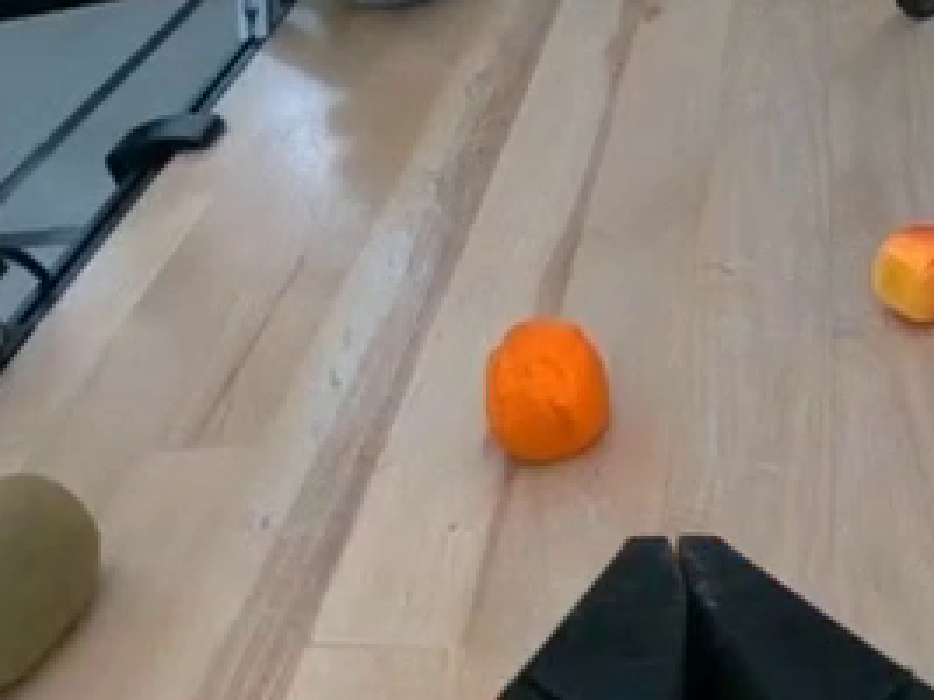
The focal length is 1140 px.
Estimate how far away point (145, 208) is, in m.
0.538
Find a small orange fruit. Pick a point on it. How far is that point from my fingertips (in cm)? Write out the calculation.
Where the fingertips would meet: at (666, 583), depth: about 10.9 cm
Small orange fruit: at (540, 376), depth: about 33.0 cm
Ahead = object depth - fingertip depth = 33.0 - 10.9 = 22.1 cm
Right of the fingertips: about -1.5 cm
Down from the fingertips: about -2.3 cm
Distance = sqrt(ahead^2 + right^2 + down^2) = sqrt(22.1^2 + (-1.5)^2 + (-2.3)^2) = 22.3 cm
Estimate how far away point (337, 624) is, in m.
0.313
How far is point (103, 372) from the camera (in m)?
0.437
